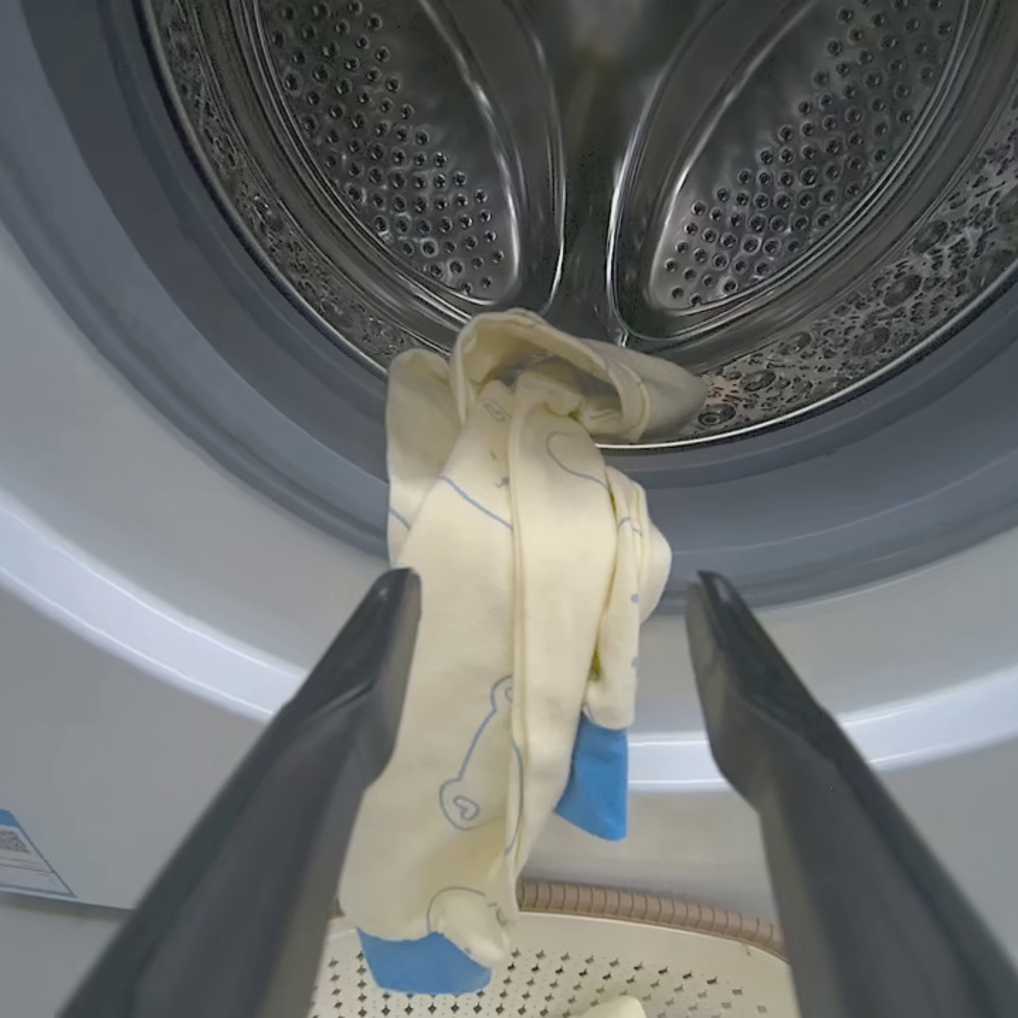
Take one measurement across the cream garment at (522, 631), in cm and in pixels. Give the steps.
True size ≈ 20.9 cm
Edges: (490, 967), (551, 328)
Size in the image = sqrt((551 - 490)^2 + (967 - 328)^2) = 642 px
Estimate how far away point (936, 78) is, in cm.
44.2
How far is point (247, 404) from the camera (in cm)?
18.9
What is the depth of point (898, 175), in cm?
47.6
